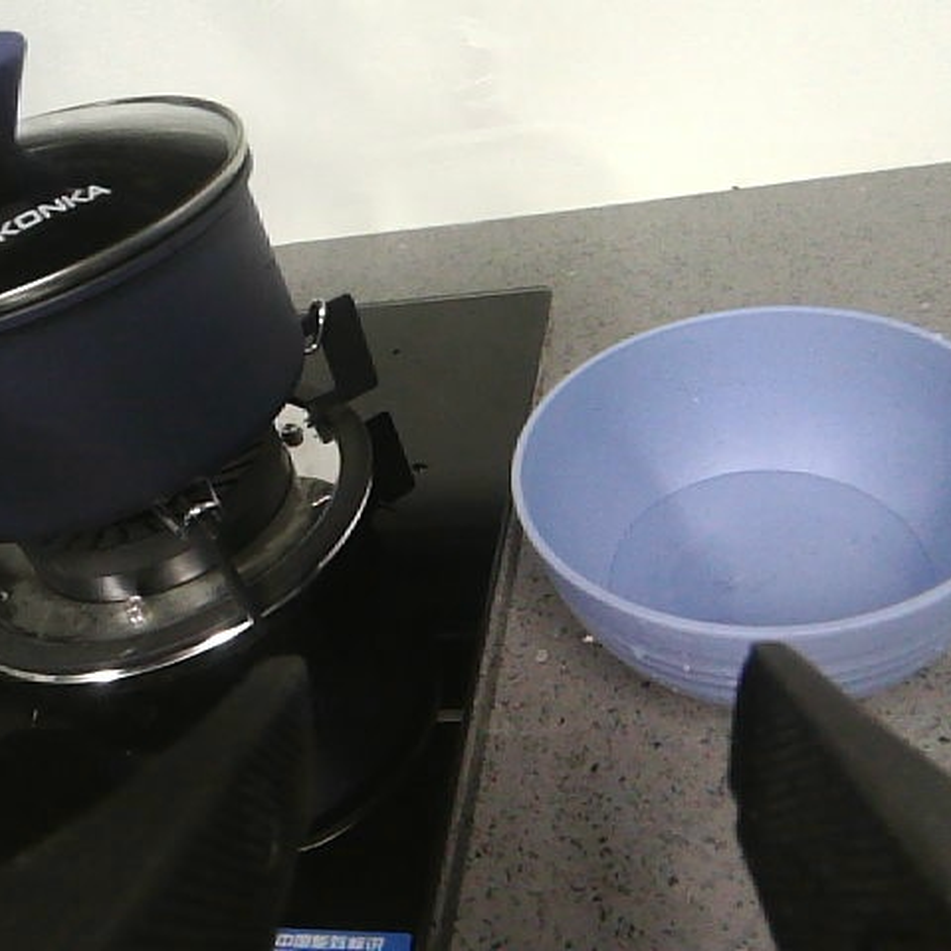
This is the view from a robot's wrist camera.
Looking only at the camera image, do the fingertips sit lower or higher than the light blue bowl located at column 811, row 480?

Lower.

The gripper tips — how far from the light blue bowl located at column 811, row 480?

27.1 centimeters.

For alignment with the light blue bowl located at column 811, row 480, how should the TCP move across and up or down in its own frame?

Right: 10.9 centimeters and down: 6.6 centimeters.

